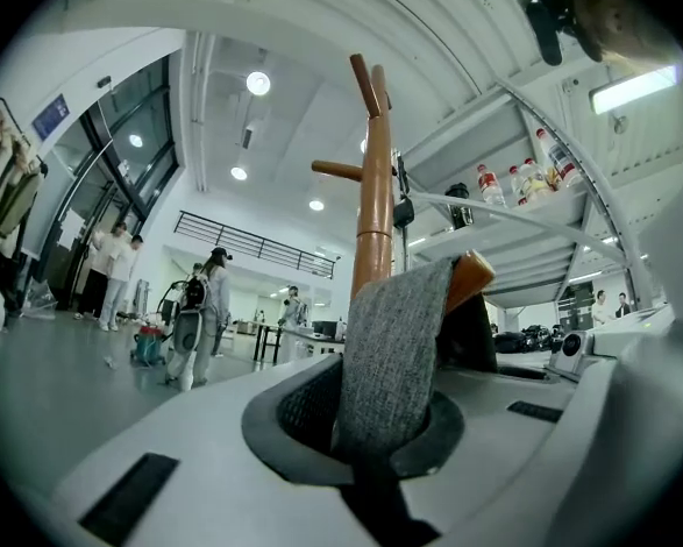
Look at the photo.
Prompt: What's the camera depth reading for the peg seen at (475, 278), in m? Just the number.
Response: 0.07

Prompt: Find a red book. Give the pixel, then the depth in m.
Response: no red book in view

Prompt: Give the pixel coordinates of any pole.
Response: (375, 206)

